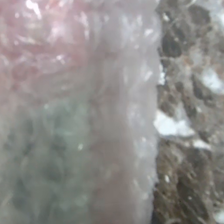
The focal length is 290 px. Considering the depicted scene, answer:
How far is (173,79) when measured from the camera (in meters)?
0.109

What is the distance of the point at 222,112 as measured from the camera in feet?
0.355

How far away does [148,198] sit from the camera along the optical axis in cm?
8.2

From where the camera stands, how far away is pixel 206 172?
114 mm

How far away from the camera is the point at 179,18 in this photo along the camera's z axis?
10.5 centimetres

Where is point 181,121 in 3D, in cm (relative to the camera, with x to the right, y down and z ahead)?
(2.3, 0.2, 11.2)

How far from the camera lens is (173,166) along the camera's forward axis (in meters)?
0.116

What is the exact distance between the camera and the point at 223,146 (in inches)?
4.36

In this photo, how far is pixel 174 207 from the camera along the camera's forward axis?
0.119m

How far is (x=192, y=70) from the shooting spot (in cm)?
10.7
